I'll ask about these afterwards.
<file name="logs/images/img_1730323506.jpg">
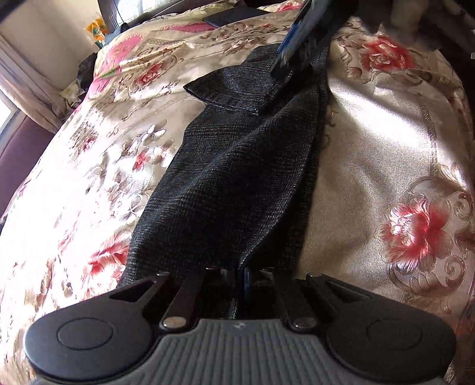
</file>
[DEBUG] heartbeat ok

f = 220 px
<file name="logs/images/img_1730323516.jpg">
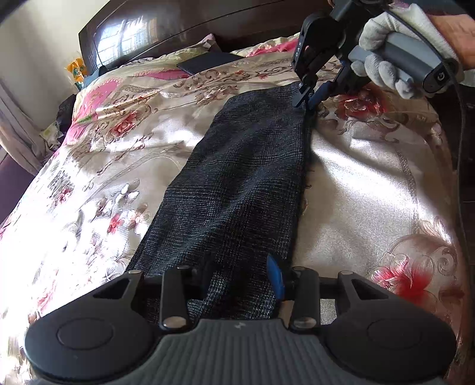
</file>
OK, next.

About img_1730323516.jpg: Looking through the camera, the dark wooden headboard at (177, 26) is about 27.9 inches away.
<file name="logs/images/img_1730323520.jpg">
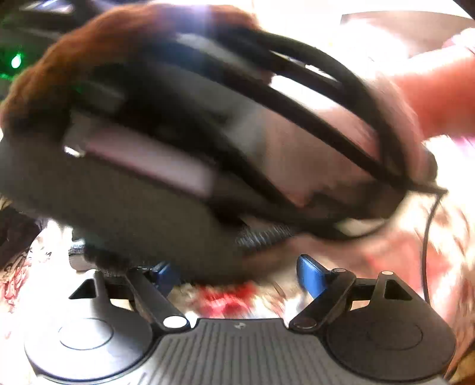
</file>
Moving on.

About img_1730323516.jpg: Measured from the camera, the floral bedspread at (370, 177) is 6.6 inches away.
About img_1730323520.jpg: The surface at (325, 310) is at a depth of 2.6 inches.
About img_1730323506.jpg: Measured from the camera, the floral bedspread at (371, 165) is 6.2 inches away.
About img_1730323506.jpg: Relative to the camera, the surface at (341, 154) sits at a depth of 6.9 inches.
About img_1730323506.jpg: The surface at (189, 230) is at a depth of 5.5 inches.
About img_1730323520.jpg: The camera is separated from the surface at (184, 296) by 5.3 inches.
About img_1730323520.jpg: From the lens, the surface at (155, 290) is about 3.2 inches away.
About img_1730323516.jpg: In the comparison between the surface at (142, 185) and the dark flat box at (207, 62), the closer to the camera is the surface at (142, 185).
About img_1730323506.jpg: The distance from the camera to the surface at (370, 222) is 5.5 inches.
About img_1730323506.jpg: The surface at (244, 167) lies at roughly 6.4 inches from the camera.
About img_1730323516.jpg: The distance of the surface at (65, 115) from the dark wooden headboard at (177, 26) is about 39.5 inches.
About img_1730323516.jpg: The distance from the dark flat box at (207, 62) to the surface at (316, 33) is 20.2 inches.
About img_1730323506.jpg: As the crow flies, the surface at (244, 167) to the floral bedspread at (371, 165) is 4.1 inches.
